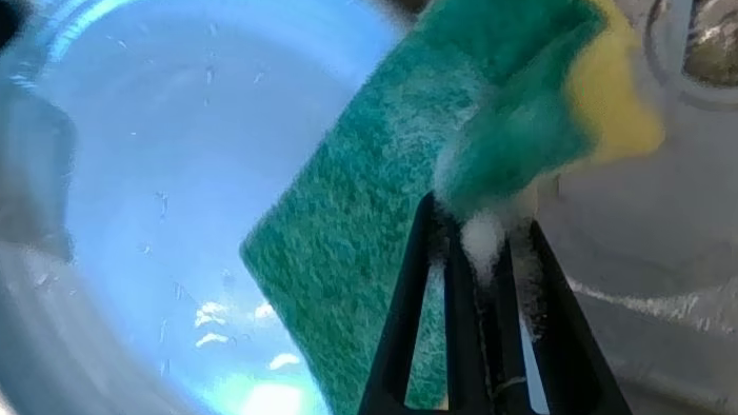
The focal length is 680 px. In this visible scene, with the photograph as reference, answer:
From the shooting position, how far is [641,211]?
473 millimetres

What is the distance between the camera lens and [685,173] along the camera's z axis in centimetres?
46.1

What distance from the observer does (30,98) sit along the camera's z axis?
8.40 inches

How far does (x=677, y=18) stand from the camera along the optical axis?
18.52 inches

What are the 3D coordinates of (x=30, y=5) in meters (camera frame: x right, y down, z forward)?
(-0.092, -0.054, 0.192)

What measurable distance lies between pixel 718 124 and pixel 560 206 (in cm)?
12.1

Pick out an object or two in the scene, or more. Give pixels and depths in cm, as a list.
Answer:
- round drain strainer (732, 27): 45.4 cm

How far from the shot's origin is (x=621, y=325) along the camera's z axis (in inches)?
18.69

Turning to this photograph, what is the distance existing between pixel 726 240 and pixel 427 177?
0.40 m

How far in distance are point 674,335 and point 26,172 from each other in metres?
0.41

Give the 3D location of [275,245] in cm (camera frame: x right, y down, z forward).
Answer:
(-2.0, 0.8, 14.8)

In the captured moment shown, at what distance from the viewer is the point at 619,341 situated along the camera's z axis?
47.5 cm

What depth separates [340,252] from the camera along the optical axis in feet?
0.46

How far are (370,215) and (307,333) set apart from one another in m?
0.03

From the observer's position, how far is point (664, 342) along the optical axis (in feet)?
1.51
